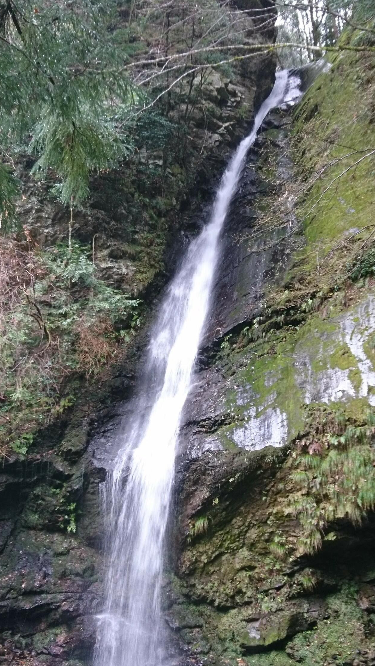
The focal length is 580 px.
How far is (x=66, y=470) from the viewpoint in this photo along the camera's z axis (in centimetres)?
942

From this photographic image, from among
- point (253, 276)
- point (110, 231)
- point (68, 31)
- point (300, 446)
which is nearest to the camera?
point (68, 31)

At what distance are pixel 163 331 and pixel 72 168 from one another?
5928mm

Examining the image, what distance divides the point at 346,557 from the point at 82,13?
652cm

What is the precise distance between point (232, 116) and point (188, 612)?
39.0 feet

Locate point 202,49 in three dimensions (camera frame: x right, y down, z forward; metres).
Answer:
(0.20, -3.66, 7.89)

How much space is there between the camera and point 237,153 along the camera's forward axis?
1464 cm

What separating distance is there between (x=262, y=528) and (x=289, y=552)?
51cm

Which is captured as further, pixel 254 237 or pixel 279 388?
pixel 254 237

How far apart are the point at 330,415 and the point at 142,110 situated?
5.29 meters

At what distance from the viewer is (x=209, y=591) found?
7.60m

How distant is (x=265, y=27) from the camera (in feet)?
48.8

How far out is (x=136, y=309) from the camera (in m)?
11.4

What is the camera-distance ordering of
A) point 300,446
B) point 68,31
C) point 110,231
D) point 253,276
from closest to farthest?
point 68,31
point 300,446
point 253,276
point 110,231

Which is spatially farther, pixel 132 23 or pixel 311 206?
pixel 132 23

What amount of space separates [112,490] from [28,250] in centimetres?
510

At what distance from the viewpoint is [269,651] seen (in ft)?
22.4

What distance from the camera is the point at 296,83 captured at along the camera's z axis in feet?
54.8

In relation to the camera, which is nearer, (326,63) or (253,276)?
(253,276)

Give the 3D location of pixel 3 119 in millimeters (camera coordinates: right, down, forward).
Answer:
(-1478, -1696, 4830)

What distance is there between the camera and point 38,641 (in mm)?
7956

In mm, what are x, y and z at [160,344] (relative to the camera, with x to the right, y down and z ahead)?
(-522, 234, 11037)

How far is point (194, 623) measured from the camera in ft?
24.8
